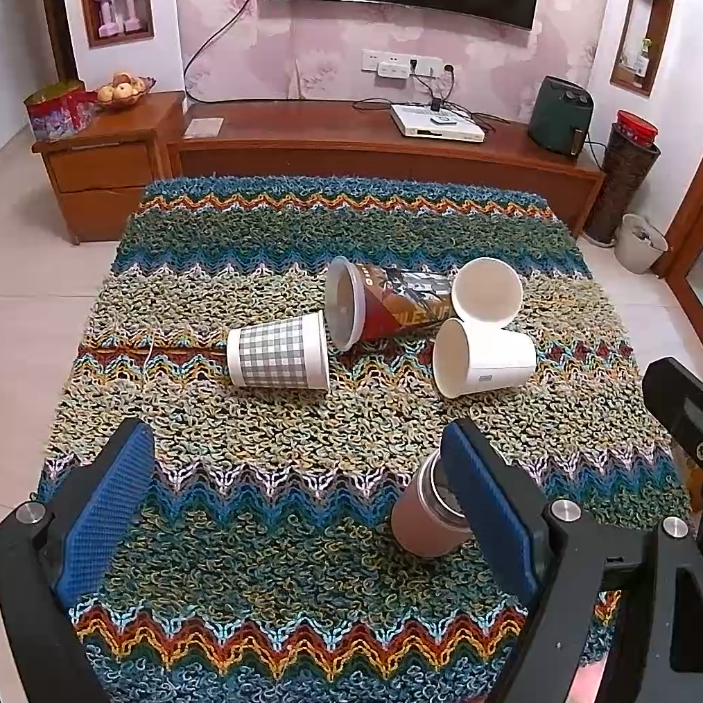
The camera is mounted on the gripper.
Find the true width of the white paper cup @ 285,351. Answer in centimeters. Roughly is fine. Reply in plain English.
I'd say 6 centimeters.
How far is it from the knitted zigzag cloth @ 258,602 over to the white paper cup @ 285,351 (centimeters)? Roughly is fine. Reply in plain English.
Looks like 21 centimeters.
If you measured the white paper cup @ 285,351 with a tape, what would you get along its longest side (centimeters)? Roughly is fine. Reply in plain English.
Estimated 8 centimeters.
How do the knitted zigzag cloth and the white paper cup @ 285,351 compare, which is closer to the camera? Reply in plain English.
The knitted zigzag cloth is the nearer one.
